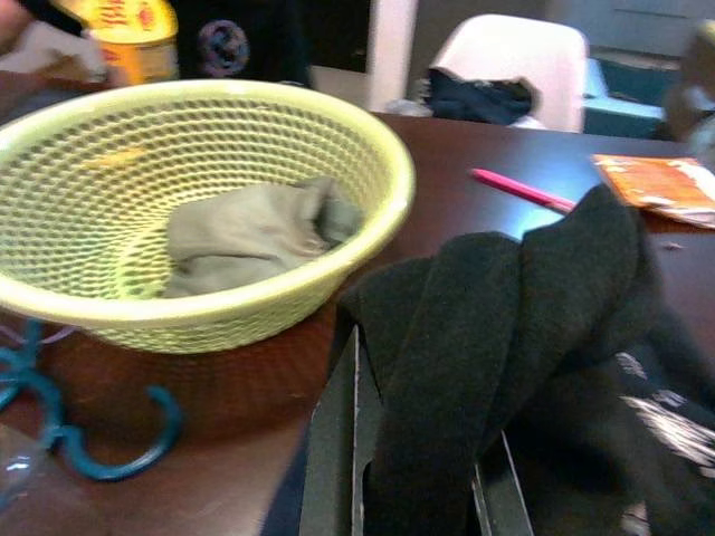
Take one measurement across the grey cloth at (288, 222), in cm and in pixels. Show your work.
Real size: about 16.3 cm
Opposite edges: (171, 256), (352, 205)
Size in pixels = sqrt((352 - 171)^2 + (256 - 205)^2) = 188 px
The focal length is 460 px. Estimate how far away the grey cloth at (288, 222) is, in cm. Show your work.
Depth = focal length * real size / size in pixels = 460 * 16.3 / 188 = 39.9 cm
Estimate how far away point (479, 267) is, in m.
0.077
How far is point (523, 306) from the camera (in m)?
0.071
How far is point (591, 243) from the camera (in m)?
0.081
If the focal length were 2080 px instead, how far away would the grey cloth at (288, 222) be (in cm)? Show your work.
Depth = focal length * real size / size in pixels = 2080 * 16.3 / 188 = 180.3 cm
